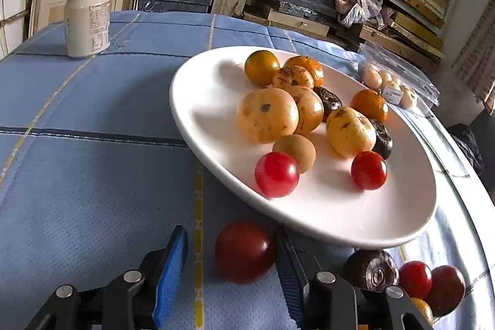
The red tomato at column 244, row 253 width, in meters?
0.028 meters
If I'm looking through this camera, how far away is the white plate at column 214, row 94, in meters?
0.208 meters
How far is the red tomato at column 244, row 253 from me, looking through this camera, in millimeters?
102 millimeters
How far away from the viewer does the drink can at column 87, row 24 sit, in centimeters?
21.0 centimeters
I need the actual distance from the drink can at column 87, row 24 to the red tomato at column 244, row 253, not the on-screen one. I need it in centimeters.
30.1 centimeters
